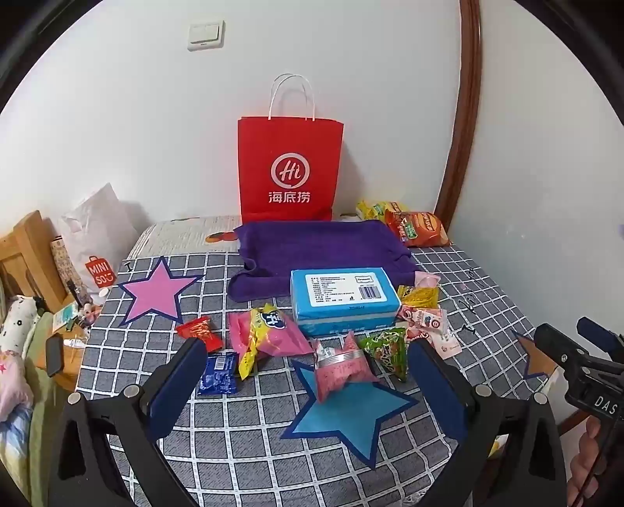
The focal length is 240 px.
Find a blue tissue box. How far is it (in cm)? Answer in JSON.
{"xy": [332, 302], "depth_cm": 32.8}
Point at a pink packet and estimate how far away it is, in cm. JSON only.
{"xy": [336, 367], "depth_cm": 25.7}
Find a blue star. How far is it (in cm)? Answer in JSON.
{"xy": [351, 414], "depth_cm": 24.8}
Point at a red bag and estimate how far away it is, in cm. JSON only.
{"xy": [289, 157], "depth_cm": 47.3}
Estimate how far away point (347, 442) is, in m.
0.219
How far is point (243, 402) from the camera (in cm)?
24.9
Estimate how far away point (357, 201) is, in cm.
71.4
